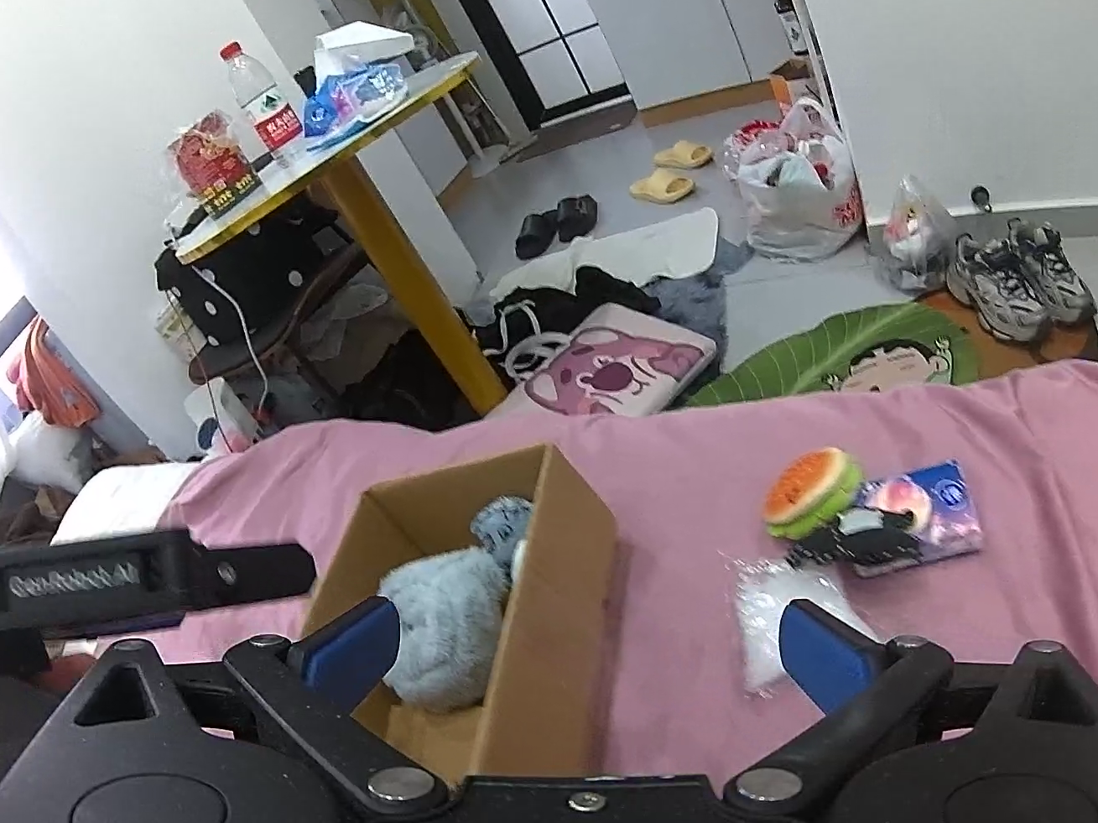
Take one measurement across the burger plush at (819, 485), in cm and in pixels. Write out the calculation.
Actual size ~ 5.7 cm
Edge pixels: (766, 526), (854, 460)
Size in pixels = sqrt((854 - 766)**2 + (526 - 460)**2) = 110 px
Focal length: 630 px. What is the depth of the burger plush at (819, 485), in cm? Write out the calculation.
Distance = focal length * actual size / size in pixels = 630 * 5.7 / 110 = 32.6 cm
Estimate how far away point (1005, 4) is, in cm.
67.1
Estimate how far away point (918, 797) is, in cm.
5.0
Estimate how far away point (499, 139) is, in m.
2.616
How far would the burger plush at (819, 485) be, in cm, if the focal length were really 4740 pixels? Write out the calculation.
Distance = focal length * actual size / size in pixels = 4740 * 5.7 / 110 = 245.6 cm
